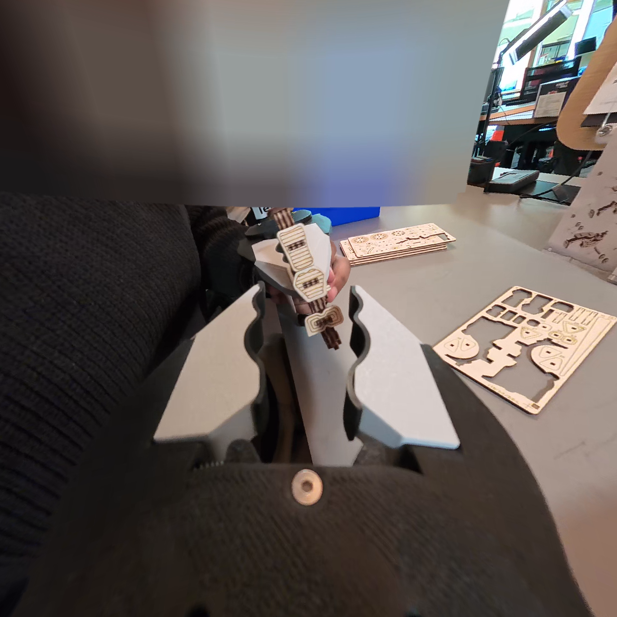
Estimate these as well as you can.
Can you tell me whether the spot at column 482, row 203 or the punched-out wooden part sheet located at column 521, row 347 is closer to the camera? the punched-out wooden part sheet located at column 521, row 347
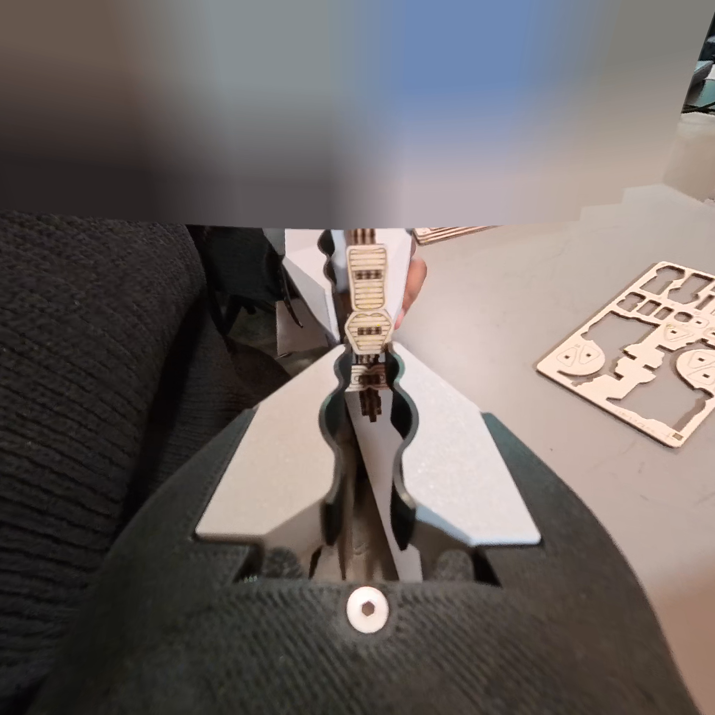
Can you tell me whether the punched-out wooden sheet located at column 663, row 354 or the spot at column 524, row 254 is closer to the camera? the punched-out wooden sheet located at column 663, row 354
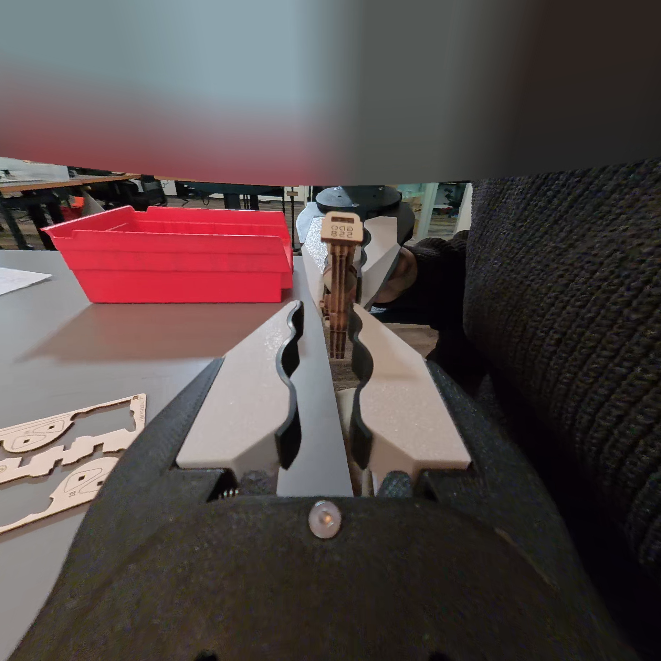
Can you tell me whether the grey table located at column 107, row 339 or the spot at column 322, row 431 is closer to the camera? the spot at column 322, row 431
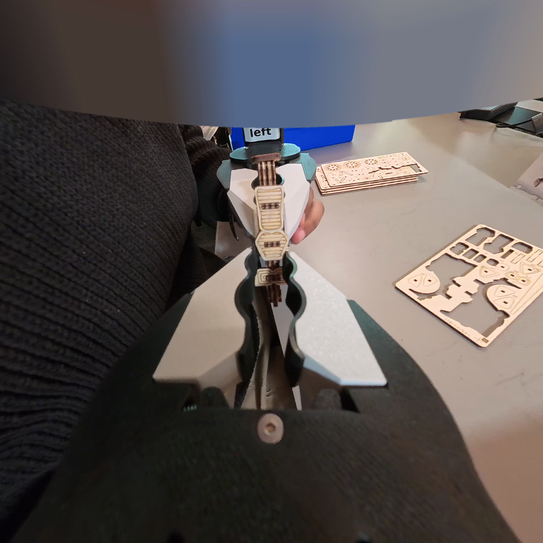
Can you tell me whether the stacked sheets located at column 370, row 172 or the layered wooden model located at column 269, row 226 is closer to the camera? the layered wooden model
